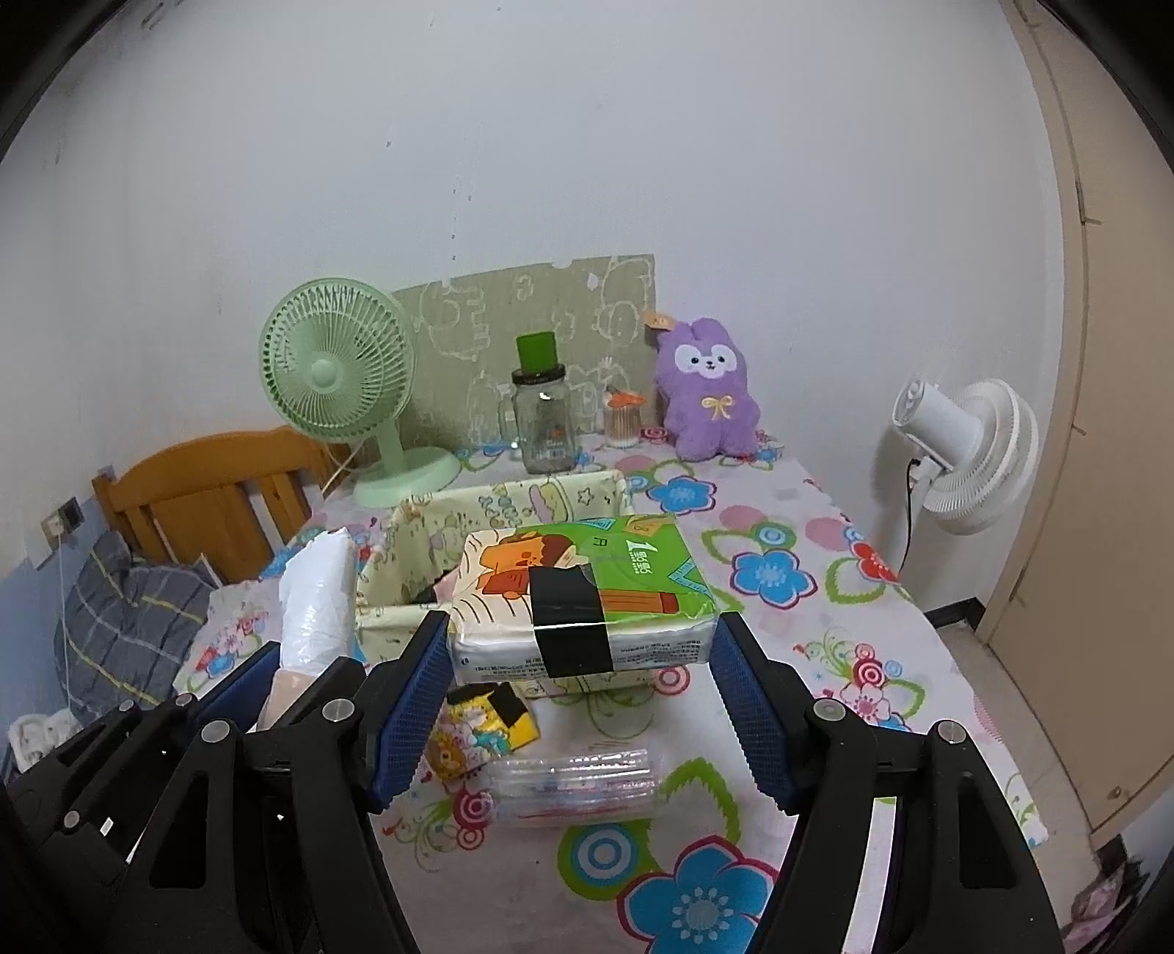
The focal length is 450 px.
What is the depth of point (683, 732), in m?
0.260
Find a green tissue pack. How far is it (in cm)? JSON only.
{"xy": [587, 587], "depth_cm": 11.6}
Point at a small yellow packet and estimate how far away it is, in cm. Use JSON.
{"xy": [477, 726], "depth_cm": 24.7}
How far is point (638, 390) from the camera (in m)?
0.708
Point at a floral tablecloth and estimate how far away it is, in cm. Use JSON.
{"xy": [770, 572], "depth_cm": 38.5}
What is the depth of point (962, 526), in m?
0.548
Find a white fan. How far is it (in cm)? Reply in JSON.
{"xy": [961, 455], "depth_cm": 54.9}
